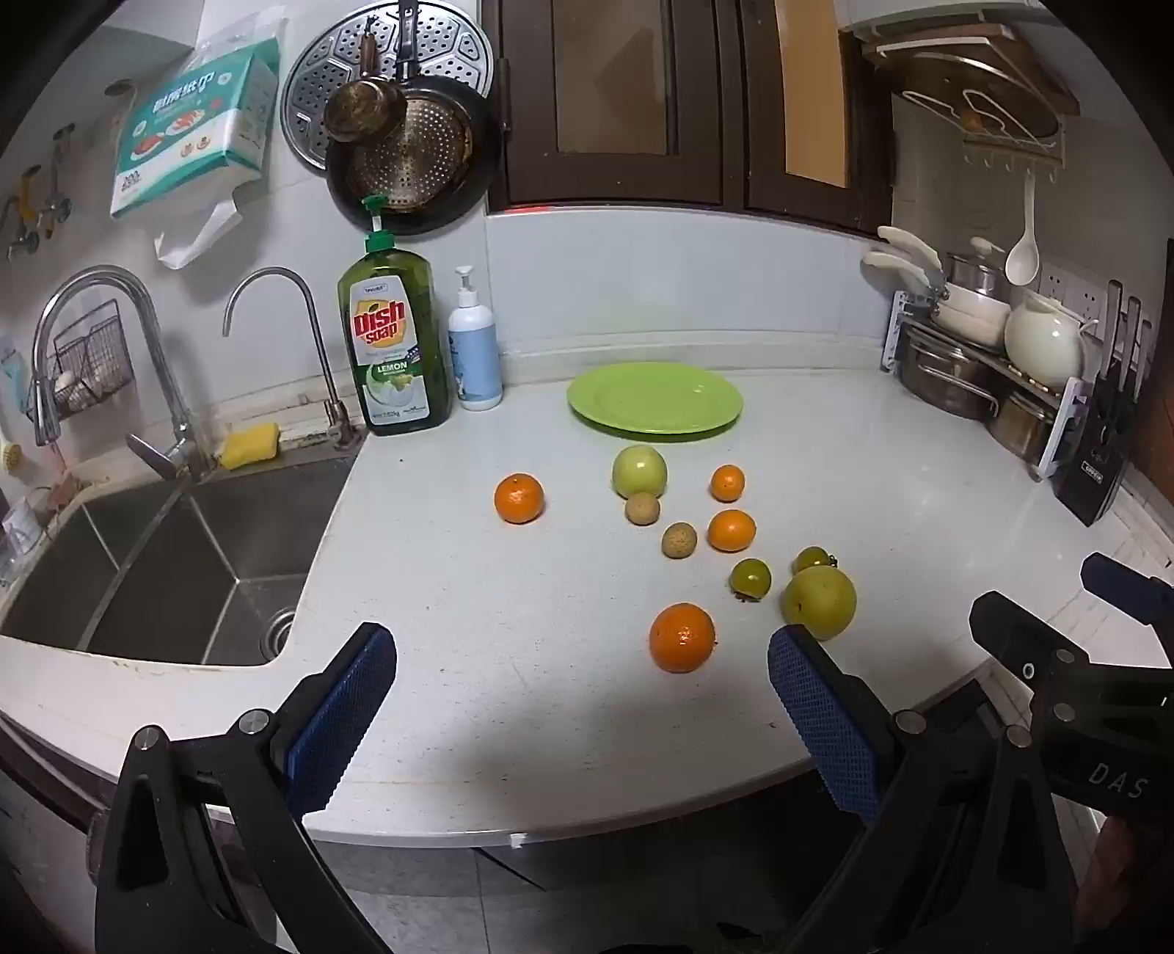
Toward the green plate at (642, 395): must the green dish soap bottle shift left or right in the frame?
right
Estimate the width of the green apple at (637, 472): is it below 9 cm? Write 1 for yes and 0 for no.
1
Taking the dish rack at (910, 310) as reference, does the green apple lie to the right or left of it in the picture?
left
